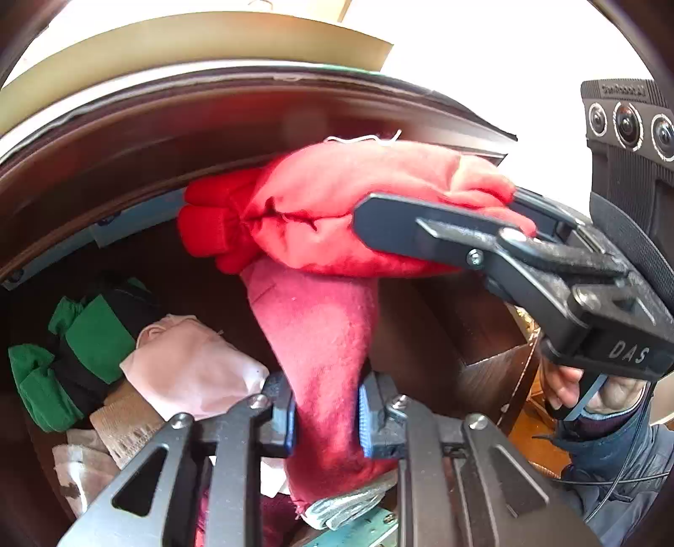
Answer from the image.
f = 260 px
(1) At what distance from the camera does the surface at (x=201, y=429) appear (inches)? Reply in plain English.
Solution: Depth: 2.7 inches.
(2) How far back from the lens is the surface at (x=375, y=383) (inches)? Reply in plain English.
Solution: 3.6 inches, roughly.
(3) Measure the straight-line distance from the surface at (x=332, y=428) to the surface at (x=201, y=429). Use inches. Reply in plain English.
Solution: Just about 1.8 inches.
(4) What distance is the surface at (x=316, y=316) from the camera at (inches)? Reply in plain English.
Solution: 3.9 inches, roughly.
